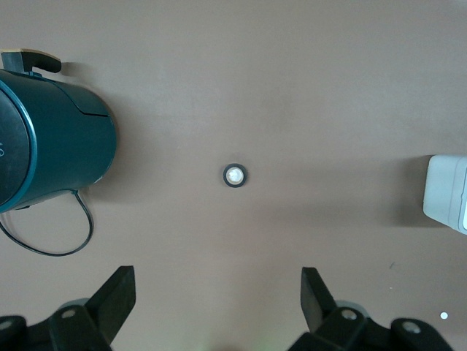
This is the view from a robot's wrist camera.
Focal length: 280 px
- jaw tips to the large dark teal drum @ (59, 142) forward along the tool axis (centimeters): 27.4
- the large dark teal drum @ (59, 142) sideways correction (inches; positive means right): -10.2
